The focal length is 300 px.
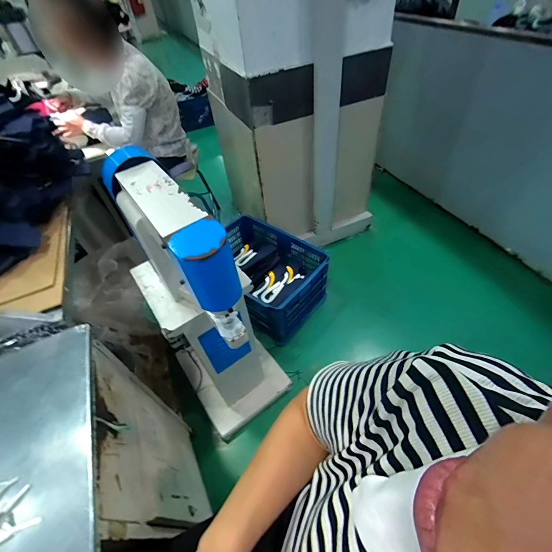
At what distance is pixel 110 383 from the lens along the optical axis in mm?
650

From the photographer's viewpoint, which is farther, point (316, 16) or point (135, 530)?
point (316, 16)

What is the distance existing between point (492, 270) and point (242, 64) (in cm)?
177.1

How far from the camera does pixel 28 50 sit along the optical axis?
3.832 ft

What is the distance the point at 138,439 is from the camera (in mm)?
661

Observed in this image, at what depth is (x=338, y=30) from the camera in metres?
1.12

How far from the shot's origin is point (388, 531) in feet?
0.61

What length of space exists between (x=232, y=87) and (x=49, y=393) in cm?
126.8

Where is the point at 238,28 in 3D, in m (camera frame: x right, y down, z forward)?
(-0.131, -0.858, 1.034)

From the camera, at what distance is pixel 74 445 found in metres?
0.49

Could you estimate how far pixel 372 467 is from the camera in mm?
220

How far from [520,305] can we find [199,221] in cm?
200.4

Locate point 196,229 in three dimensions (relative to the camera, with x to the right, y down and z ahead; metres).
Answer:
(-0.135, -0.080, 0.506)

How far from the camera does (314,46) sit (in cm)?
113.3

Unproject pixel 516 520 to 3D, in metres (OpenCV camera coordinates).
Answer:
(0.057, 0.058, 0.071)

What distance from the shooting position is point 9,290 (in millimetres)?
679

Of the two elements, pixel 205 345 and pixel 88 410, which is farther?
pixel 205 345

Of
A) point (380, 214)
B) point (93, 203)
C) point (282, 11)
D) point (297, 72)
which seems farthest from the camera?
point (380, 214)

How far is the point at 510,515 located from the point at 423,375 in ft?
0.47

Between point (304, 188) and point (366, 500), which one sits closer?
point (366, 500)

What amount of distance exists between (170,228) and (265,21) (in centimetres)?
96.6

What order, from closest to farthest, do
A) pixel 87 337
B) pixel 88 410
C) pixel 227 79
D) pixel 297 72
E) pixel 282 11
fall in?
pixel 88 410 → pixel 87 337 → pixel 282 11 → pixel 297 72 → pixel 227 79

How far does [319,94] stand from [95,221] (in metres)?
1.27
